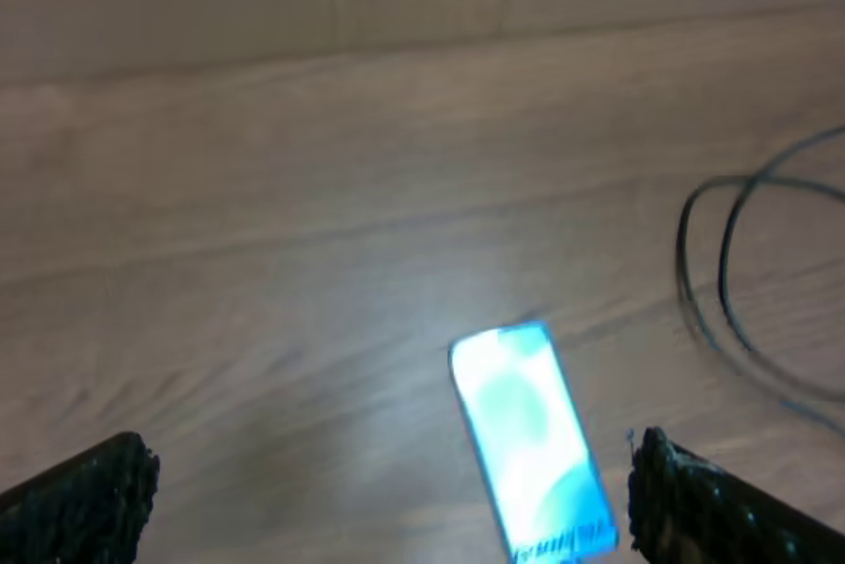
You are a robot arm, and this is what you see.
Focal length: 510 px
Input: How much space is there between your fingertips and the phone near (531, 442)?
Output: 28.4 cm
